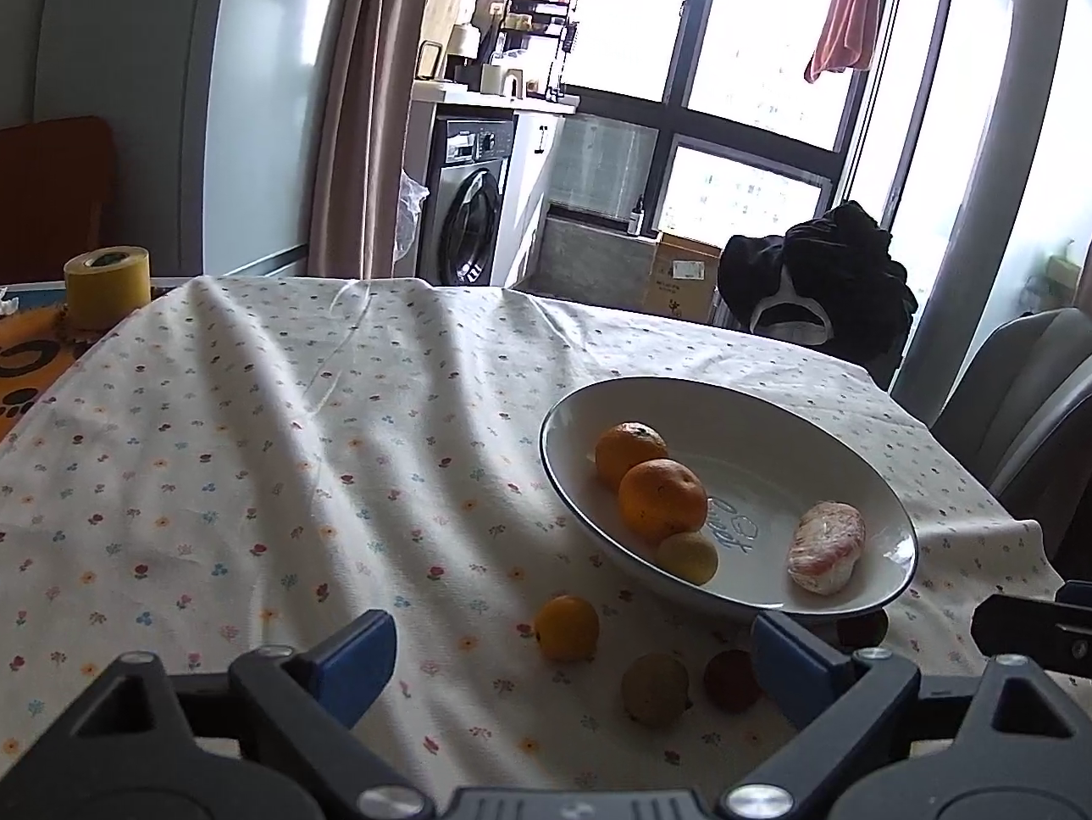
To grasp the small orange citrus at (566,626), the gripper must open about 1.0in.
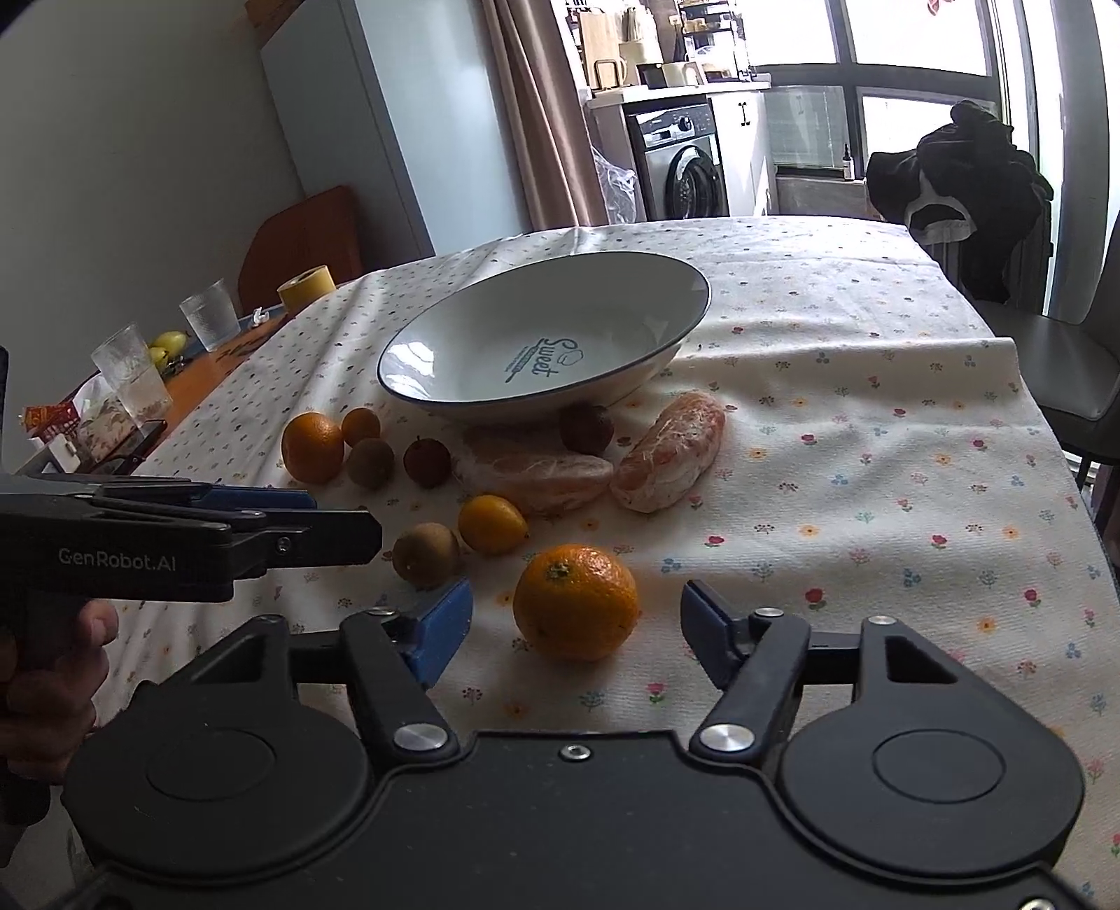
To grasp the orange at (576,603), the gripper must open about 1.6in.
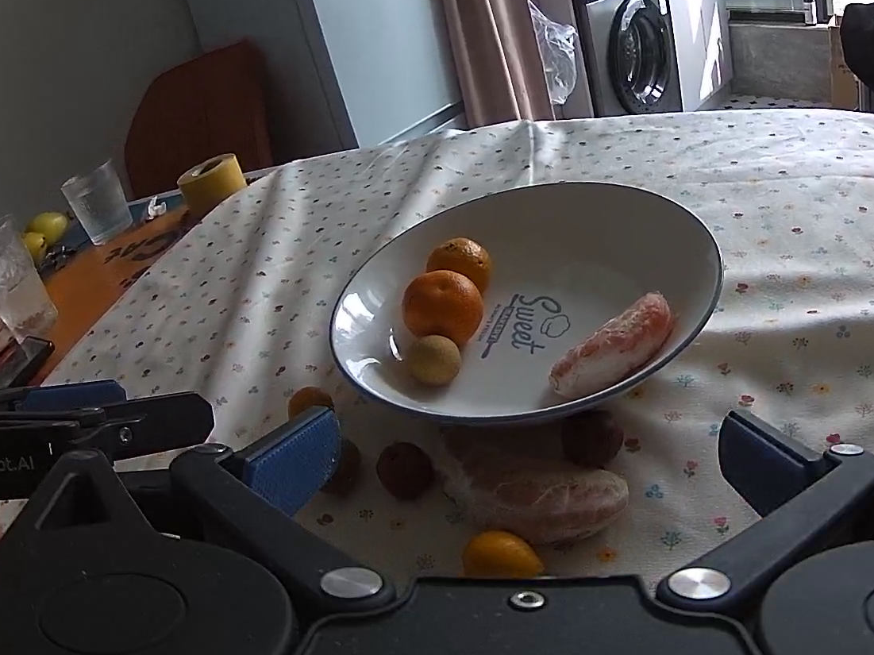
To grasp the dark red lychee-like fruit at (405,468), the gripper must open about 1.1in.
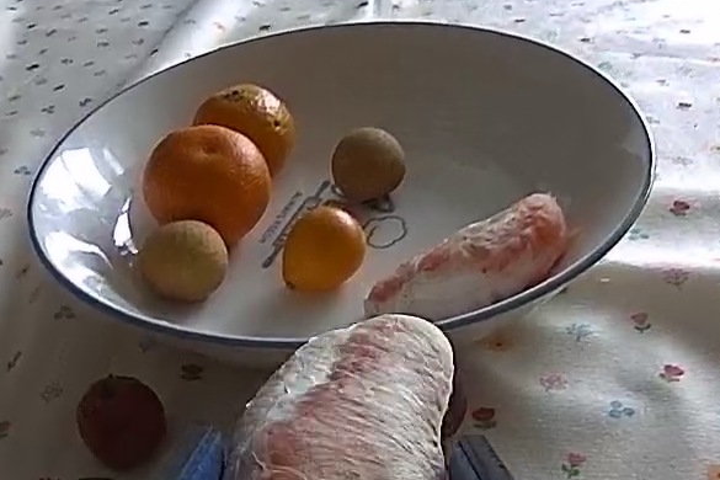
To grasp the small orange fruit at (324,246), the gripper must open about 1.0in.
